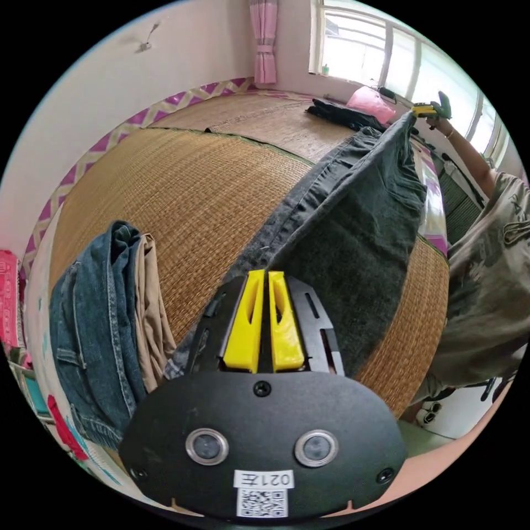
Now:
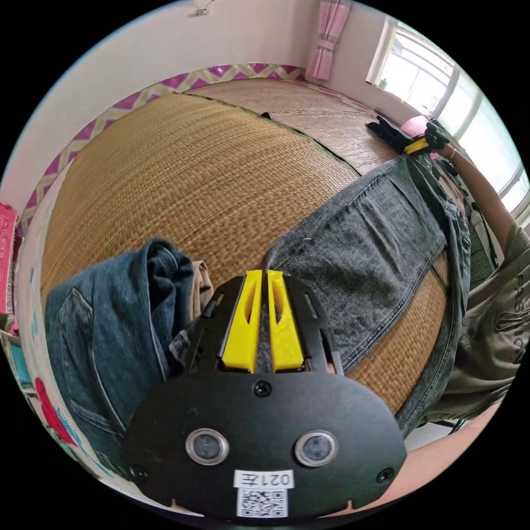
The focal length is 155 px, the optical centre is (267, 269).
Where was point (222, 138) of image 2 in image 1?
[172, 158]
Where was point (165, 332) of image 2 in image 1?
[118, 270]
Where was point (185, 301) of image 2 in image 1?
[133, 255]
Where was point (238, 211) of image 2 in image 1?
[176, 201]
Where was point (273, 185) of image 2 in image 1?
[201, 178]
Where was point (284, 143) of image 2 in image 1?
[216, 148]
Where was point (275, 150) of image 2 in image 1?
[208, 155]
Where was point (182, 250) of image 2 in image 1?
[141, 235]
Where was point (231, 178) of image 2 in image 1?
[174, 182]
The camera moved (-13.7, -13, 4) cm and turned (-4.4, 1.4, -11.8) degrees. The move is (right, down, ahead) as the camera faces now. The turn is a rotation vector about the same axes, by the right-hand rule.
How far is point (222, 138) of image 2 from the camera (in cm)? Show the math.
Same point in image 1: (172, 158)
Lens distortion: too large to triangulate
Depth by eye: about 33.2 cm
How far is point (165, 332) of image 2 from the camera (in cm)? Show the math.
Same point in image 1: (118, 270)
Lens distortion: too large to triangulate
Depth by eye: about 13.7 cm
